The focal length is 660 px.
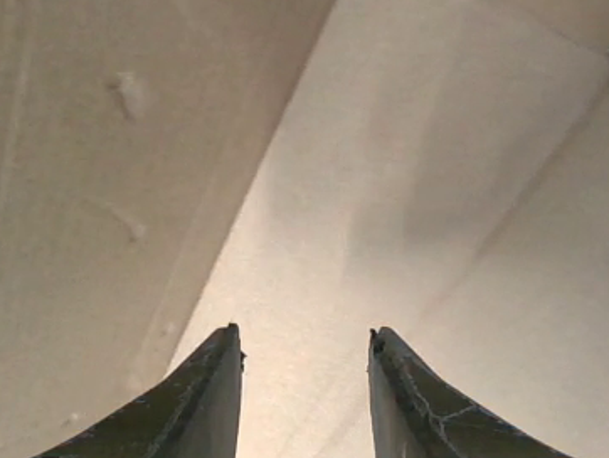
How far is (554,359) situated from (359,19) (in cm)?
10.1

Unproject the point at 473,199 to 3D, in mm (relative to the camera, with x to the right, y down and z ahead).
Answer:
(42, -7, 165)

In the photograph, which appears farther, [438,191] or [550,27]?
[438,191]

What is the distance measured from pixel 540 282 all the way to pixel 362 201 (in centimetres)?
5.1

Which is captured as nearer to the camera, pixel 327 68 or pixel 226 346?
pixel 226 346

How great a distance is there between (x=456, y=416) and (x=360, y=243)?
0.309ft

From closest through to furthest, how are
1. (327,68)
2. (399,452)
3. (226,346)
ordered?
(399,452), (226,346), (327,68)

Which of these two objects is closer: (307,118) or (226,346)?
(226,346)

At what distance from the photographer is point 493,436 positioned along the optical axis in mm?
84

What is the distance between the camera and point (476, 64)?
0.504ft

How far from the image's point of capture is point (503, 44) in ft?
0.490

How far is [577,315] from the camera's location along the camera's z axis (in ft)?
0.543

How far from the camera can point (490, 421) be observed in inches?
3.55

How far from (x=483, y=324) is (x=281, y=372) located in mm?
70

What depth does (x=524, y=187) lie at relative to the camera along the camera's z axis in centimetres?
15.9

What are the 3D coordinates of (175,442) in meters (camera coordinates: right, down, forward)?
(-0.017, 0.027, 0.083)

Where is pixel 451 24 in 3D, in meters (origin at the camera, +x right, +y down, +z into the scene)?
(0.034, -0.047, 0.153)

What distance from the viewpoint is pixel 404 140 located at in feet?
0.548

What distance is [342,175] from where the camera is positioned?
0.178 meters

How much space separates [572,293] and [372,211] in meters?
0.055

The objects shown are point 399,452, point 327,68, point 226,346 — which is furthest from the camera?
point 327,68

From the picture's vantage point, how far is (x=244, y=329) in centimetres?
21.2
